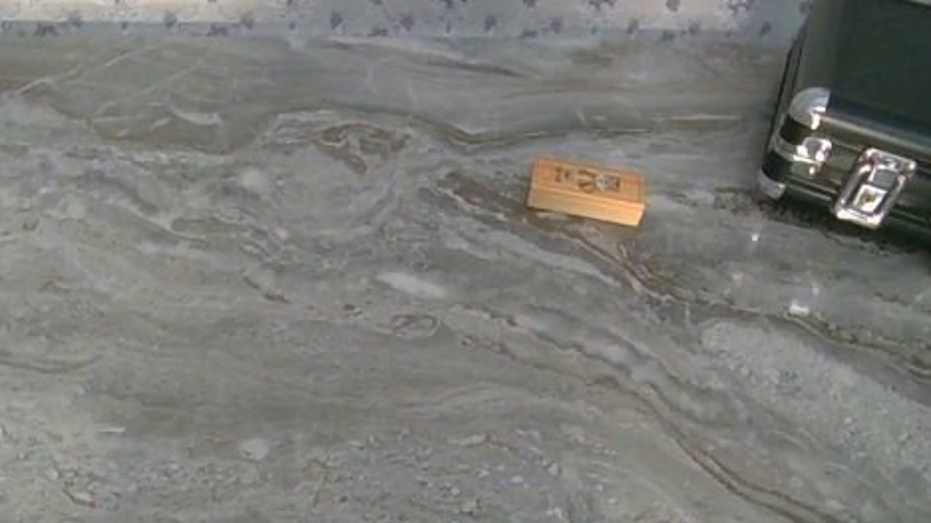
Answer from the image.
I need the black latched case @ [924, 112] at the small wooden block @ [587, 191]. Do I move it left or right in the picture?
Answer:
left
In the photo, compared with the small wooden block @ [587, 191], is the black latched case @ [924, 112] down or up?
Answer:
up
